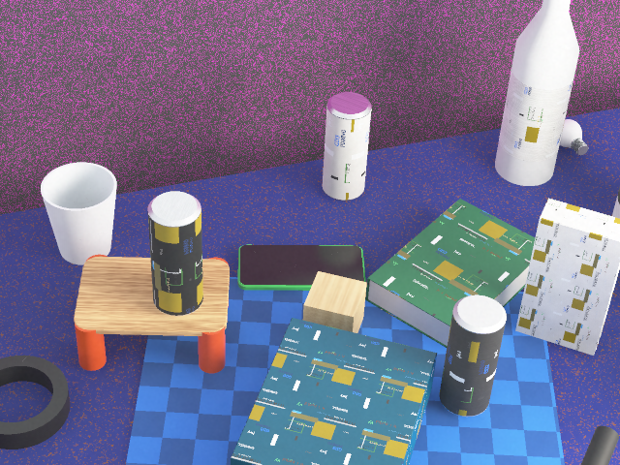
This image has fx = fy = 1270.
Hey, how wide's the can located at column 175, row 253?
(A) 0.05m
(B) 0.04m
Answer: (A)
For this image, determine the depth of the cup located at column 81, row 224.
(A) 1.43m
(B) 0.45m
(C) 0.80m
(D) 2.54m
Answer: (A)
How far apart, point to point, are the can located at column 175, row 253 and the cup located at column 81, row 224?
(A) 0.36m
(B) 0.20m
(C) 0.11m
(D) 0.65m
Answer: (B)
